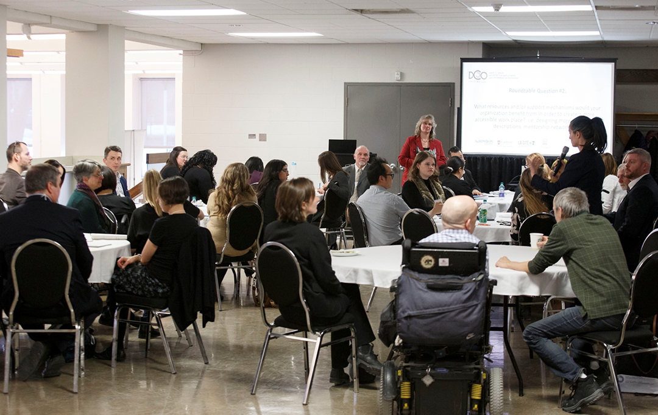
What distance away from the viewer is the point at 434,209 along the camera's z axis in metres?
5.76

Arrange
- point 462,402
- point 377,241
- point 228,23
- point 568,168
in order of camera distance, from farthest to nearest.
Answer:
point 228,23, point 377,241, point 568,168, point 462,402

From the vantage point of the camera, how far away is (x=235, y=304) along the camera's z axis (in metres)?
5.96

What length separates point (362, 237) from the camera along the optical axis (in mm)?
5625

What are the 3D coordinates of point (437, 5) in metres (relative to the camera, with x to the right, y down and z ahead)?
(1.20, -2.23, 7.62)

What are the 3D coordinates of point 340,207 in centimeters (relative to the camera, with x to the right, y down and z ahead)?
(12, 0, 734)

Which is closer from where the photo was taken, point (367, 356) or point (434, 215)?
point (367, 356)

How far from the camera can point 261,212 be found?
18.2 ft

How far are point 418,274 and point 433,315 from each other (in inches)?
7.2

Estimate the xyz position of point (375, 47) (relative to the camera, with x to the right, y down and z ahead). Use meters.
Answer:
(0.78, -2.68, 11.57)

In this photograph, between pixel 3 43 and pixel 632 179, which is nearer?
pixel 632 179

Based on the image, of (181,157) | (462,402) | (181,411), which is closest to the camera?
(462,402)

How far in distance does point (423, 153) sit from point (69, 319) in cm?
346

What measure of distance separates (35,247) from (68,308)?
387mm

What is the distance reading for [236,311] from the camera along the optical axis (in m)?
5.69

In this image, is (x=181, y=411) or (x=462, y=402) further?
(x=181, y=411)

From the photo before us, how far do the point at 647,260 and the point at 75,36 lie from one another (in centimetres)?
874

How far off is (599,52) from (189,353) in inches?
393

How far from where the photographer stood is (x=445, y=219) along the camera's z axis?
10.6 feet

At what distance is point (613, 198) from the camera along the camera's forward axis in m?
6.62

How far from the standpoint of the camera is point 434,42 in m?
11.3

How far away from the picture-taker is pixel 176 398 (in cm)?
370

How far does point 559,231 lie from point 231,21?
681 cm
